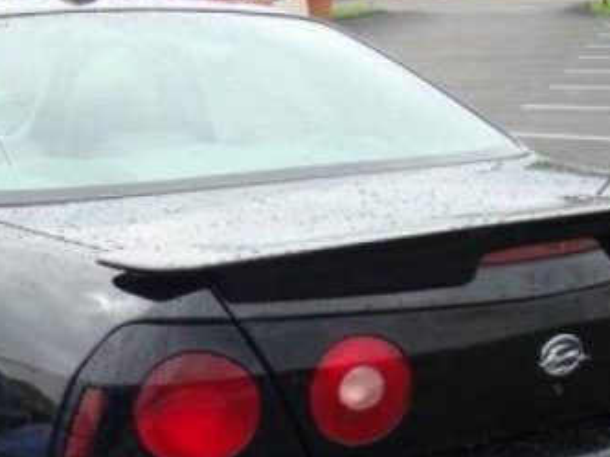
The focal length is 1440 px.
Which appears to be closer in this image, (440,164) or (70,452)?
(70,452)

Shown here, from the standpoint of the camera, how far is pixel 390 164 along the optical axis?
130 inches

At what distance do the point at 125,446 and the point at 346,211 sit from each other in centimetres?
73

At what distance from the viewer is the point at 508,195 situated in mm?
2961

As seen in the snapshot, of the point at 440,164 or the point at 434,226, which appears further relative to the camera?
the point at 440,164

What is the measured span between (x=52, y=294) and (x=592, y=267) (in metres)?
0.98

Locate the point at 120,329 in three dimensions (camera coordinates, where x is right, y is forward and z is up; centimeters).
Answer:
(-29, 226, -16)

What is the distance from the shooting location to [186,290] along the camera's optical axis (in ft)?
7.47

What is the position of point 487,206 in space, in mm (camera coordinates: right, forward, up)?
(344, 2784, 40)

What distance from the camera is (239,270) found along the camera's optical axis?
7.49 feet

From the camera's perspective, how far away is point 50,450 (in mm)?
2264

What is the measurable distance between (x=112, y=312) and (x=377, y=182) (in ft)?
3.14

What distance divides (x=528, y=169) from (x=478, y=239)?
0.92m

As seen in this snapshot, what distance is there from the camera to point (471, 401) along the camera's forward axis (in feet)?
8.17

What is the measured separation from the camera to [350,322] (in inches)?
93.3

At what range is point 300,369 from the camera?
7.62 ft

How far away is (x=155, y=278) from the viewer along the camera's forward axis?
226 centimetres

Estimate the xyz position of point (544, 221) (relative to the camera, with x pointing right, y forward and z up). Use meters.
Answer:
(0.42, 2.57, 0.01)

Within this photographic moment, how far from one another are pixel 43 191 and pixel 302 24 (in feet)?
4.50

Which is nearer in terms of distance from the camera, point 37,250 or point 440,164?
point 37,250

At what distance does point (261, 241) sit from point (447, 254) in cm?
31
